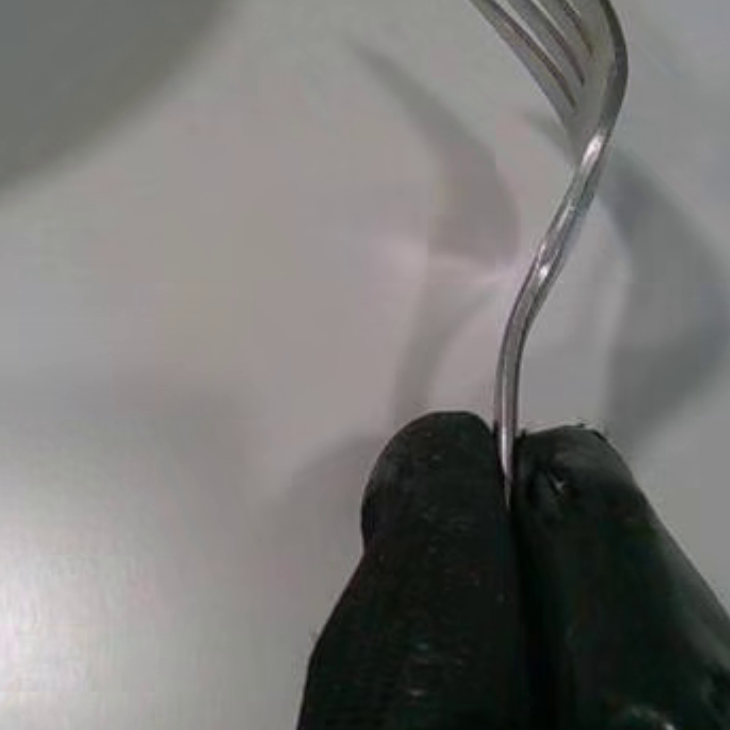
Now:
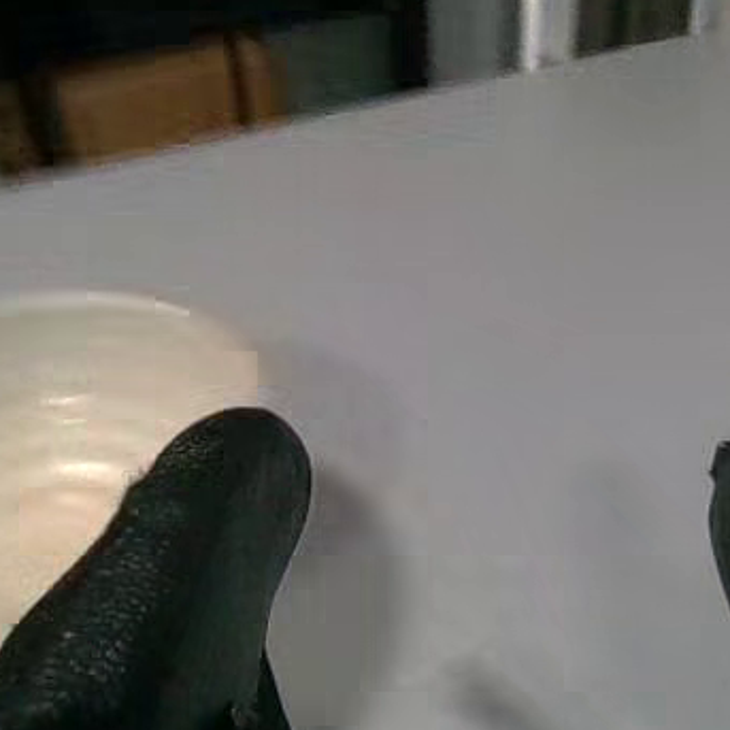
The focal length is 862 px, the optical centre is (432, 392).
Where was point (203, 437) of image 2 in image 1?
on the gripper
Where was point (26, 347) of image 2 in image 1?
out of view
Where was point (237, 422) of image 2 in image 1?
on the gripper
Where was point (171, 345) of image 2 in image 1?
out of view
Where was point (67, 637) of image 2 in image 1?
on the gripper
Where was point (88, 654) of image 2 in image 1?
on the gripper
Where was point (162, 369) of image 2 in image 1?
out of view
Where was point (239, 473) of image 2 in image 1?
on the gripper
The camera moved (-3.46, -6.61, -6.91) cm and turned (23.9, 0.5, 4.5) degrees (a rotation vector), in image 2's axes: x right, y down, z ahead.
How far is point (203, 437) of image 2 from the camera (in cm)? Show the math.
Same point in image 1: it moves with the camera, so can't triangulate
Estimated depth ~ 8.8 cm
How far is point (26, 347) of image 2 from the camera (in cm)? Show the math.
Same point in image 1: out of view, so can't triangulate
Estimated depth ~ 29.0 cm
